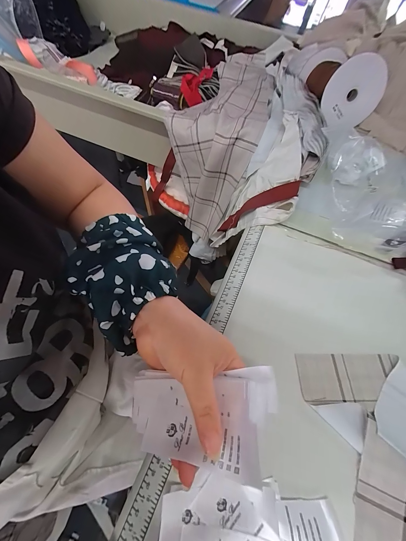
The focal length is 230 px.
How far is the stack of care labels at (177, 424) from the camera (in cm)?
18.3
